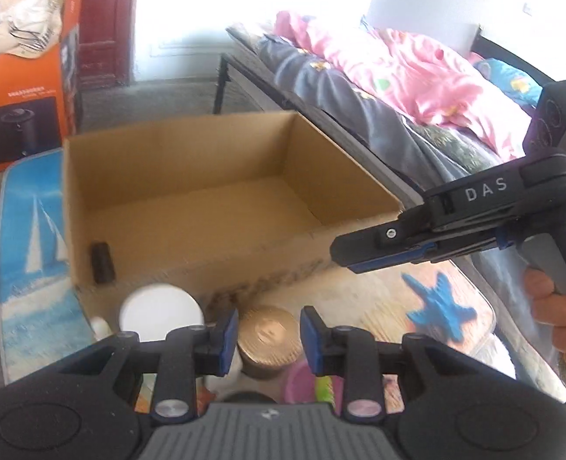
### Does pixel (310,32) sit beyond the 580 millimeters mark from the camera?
Yep

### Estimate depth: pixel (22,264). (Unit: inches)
Approx. 11.5 inches

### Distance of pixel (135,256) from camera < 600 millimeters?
Yep

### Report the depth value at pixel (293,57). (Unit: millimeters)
Approx. 892 millimeters

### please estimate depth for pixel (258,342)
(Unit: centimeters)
Approx. 26.1 centimeters

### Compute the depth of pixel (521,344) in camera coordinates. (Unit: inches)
Approx. 15.0 inches

